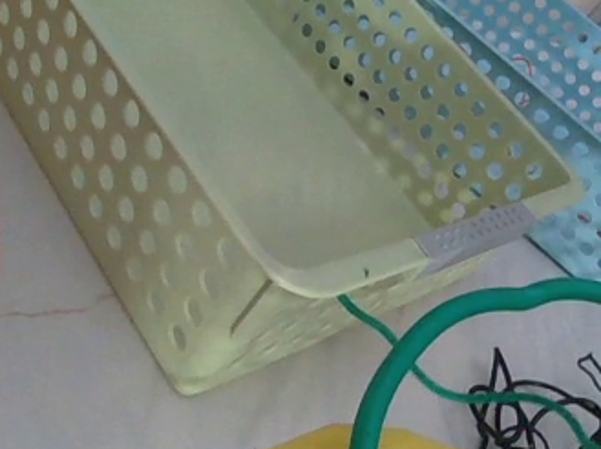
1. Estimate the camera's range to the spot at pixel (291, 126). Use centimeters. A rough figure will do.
Roughly 39 cm.
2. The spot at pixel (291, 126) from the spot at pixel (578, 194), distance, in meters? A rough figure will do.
Close to 0.16 m.
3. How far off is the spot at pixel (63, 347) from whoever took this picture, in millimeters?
Approximately 248 mm.
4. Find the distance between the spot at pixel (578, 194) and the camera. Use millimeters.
327 mm, roughly.
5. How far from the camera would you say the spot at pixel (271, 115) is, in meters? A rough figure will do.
0.39 m or so.
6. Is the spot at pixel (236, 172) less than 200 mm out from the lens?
No.
